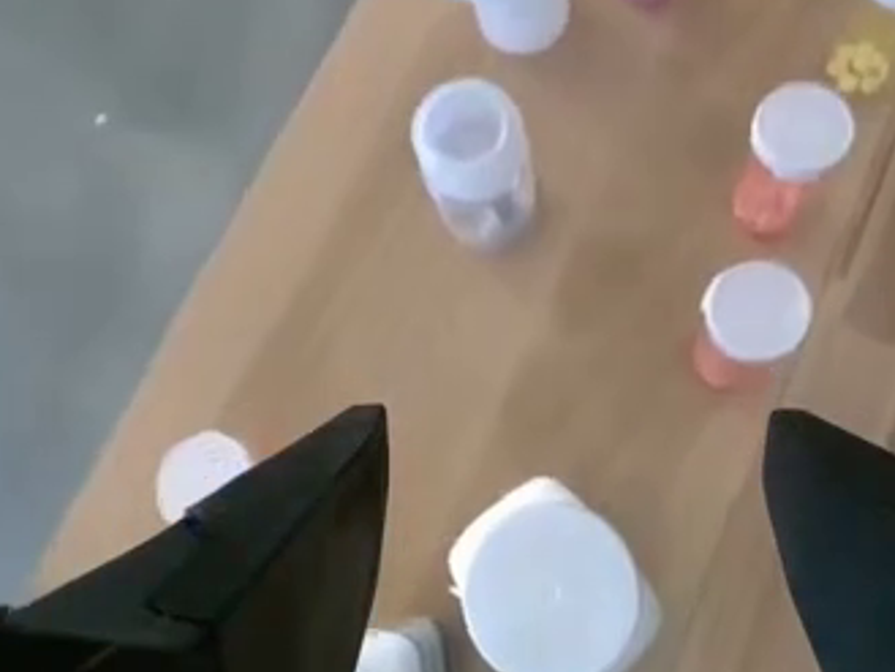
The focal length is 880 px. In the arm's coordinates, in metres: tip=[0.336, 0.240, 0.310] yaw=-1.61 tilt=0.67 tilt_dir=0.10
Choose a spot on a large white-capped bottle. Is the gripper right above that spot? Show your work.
Large white-capped bottle: at (550, 599)
Where the gripper would land: (608, 511)
Gap right in the picture ≈ -0.012 m
Gap up in the picture ≈ -0.018 m
Picture right, in the arm's axes = (cos(yaw), sin(yaw)) = (cos(-1.61), sin(-1.61)) = (-0.039, -0.999)
Picture up, in the arm's axes = (-sin(yaw), cos(yaw)) = (0.999, -0.039)
Move = gap right × picture right + gap up × picture up = -0.012 × (-0.039, -0.999) + (-0.018) × (0.999, -0.039) = (-0.018, 0.013) m
New position = tip + move = (0.336, 0.240) + (-0.018, 0.013) = (0.318, 0.253) m
Length of the move = √((-0.018)² + 0.013²) = 0.022 m
Lined up (within 0.02 m)? 0.022 ≥ 0.02, so no
